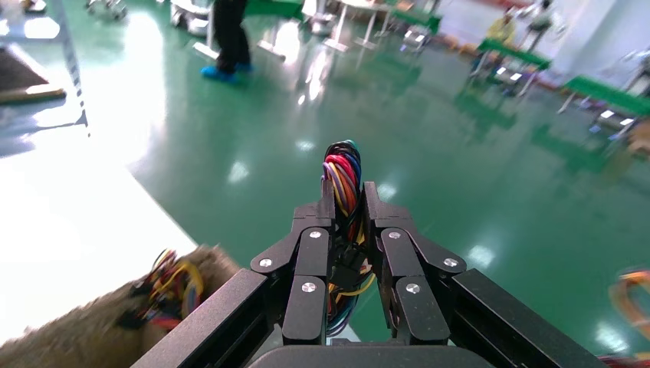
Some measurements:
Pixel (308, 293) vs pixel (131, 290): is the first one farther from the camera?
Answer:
No.
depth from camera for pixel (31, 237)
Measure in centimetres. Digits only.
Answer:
62.0
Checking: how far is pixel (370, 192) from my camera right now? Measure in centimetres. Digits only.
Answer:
14.3
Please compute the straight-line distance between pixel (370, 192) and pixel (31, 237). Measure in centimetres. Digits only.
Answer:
75.2
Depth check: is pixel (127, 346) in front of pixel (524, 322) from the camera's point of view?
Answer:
No.
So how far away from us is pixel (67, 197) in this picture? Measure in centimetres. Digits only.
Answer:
71.3
